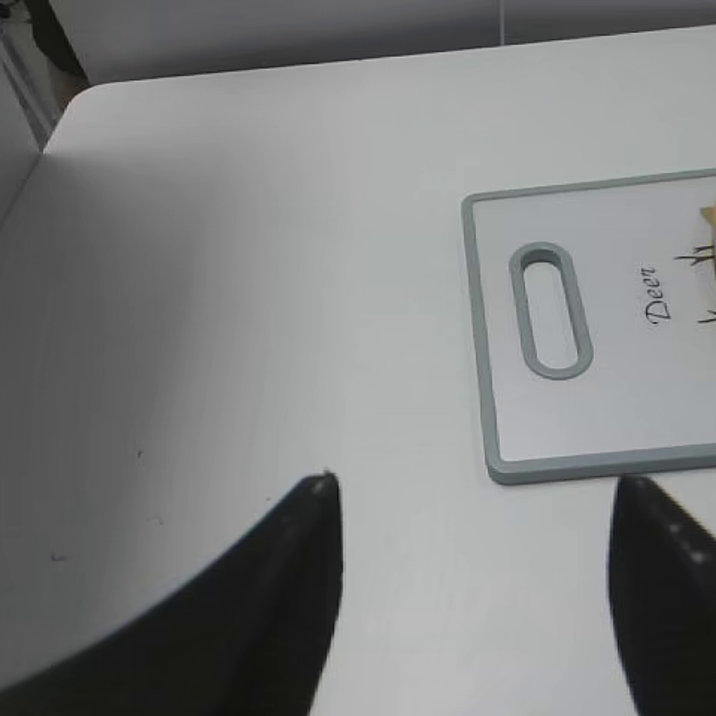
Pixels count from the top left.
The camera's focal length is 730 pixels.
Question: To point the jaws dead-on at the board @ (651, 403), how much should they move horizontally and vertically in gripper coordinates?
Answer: 9.9 centimeters right, 10.2 centimeters down

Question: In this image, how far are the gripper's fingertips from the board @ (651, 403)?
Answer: 29.6 centimeters

